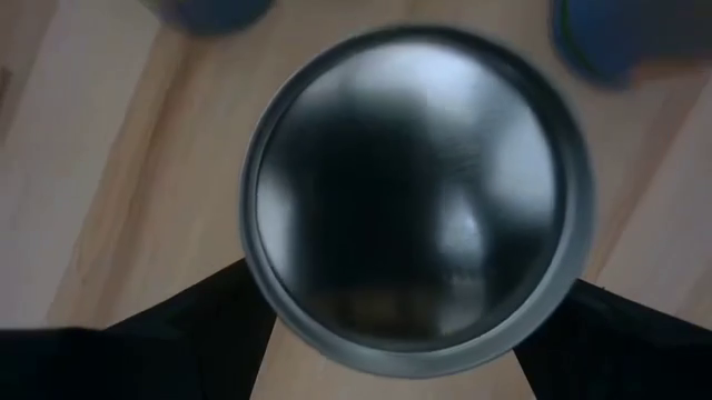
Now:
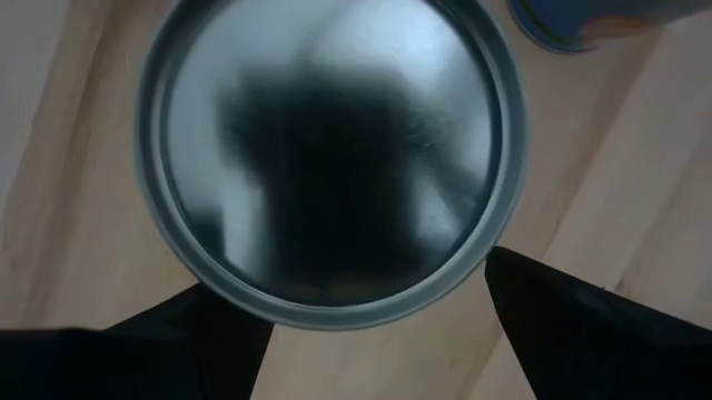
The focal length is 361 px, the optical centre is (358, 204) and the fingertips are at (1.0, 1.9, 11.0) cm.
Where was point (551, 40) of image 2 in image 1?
[598, 77]
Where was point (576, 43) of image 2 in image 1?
[623, 83]
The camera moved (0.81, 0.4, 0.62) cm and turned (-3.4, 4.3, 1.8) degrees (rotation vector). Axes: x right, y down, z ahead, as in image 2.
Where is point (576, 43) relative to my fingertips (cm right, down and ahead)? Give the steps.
In image 1: (623, 83)
Lens distortion: small
Corrected for the turn = (623, 83) rotated by (3.4, -4.3, -1.8) degrees = (585, 58)
Disparity in y = 58 - 43 = 15 px
Pixels from centre = 58 - 204 = -146 px
Depth = (focal length * move down - pixels from centre * move ahead) / disparity = (361 * 0.4 - (-146) * 0.62) / 15 = (144.4 - (-90.52)) / 15 = 234.92 / 15 = 15.7 cm
Right of the camera: about 9.7 cm
Down from the camera: about -7.1 cm
Offset = (right, down, depth) - fingertips = (9.7, -7.1, 15.7) - (1.0, 1.9, 11.0) = (8.7, -9.0, 4.7) cm
Between the fingers? no
